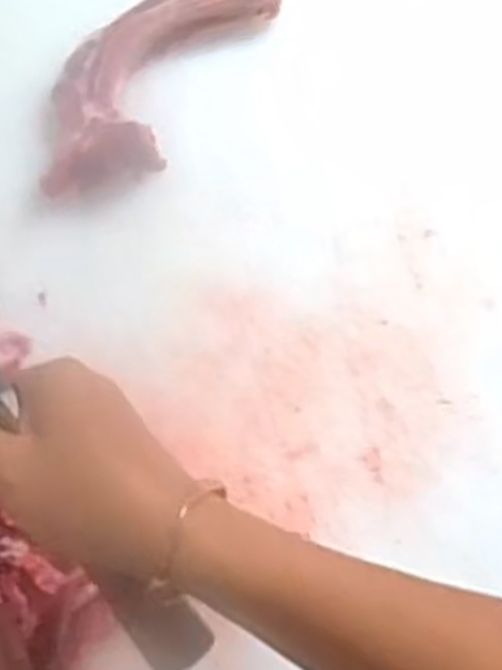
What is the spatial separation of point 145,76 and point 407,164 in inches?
7.46

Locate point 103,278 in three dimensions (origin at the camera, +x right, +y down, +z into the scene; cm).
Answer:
(-9.7, -3.7, 63.7)

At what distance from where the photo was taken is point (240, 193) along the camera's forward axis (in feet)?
2.168

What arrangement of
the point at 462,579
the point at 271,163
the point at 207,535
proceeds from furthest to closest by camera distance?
the point at 271,163, the point at 462,579, the point at 207,535

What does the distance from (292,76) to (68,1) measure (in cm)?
17.9

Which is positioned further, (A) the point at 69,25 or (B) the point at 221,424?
(A) the point at 69,25

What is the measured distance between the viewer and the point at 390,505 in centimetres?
60.7

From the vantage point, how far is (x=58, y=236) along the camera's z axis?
64.5cm

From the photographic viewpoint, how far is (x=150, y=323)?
62.6 cm

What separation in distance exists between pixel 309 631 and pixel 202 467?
0.652ft

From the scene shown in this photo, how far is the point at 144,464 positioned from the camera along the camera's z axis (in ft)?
1.432

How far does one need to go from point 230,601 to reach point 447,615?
8.6cm

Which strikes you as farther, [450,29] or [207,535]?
[450,29]

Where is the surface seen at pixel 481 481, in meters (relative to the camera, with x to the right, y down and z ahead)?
(0.137, 0.088, 0.618)

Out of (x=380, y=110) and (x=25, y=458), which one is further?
(x=380, y=110)

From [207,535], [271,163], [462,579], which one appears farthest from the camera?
[271,163]

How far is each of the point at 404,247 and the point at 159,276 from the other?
0.163 metres

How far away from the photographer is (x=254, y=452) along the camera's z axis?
600 millimetres

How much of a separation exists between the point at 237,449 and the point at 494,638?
229mm

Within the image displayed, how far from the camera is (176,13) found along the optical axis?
66.9 cm

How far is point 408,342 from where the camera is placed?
639 mm

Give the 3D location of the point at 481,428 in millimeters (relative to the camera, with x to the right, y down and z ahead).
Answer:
(140, 57, 629)

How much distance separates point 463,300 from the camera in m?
0.652
